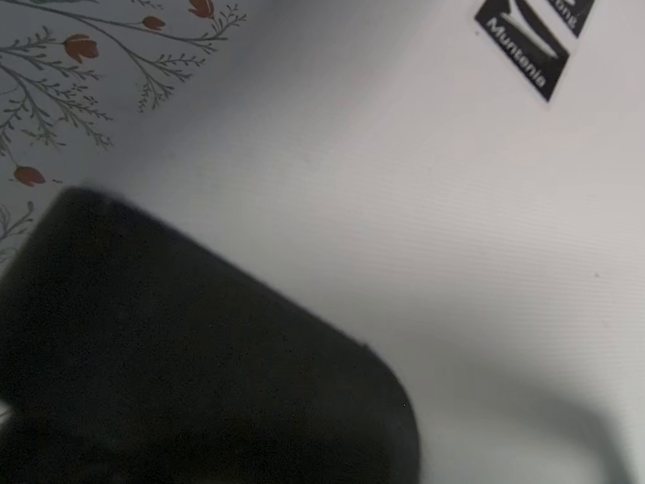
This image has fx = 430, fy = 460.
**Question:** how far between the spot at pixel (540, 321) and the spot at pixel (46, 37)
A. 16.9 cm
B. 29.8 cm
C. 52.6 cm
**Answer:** B.

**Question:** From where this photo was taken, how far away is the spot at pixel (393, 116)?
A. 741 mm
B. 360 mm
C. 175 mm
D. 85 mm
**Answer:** D.

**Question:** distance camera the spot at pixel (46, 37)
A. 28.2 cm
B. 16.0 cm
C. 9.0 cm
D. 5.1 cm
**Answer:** A.

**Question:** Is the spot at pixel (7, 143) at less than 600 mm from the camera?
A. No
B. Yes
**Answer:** B.

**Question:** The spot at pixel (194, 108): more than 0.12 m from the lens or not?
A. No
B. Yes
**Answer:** A.

